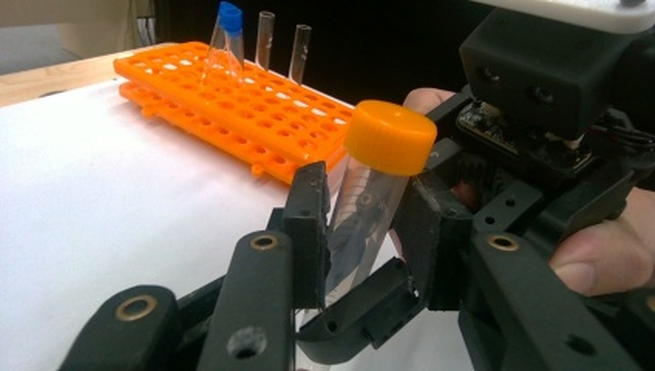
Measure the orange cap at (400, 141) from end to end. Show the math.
Real size ≈ 1.9 cm
Endpoints: (349, 124), (428, 151)
Size in pixels = sqrt((428 - 349)^2 + (151 - 124)^2) = 83 px
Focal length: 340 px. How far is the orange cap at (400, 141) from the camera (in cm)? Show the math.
Depth = focal length * real size / size in pixels = 340 * 1.9 / 83 = 7.8 cm
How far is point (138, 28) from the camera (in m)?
1.587
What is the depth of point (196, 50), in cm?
39.9
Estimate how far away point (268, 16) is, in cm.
33.7
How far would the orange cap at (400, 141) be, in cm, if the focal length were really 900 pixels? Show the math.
Depth = focal length * real size / size in pixels = 900 * 1.9 / 83 = 20.6 cm
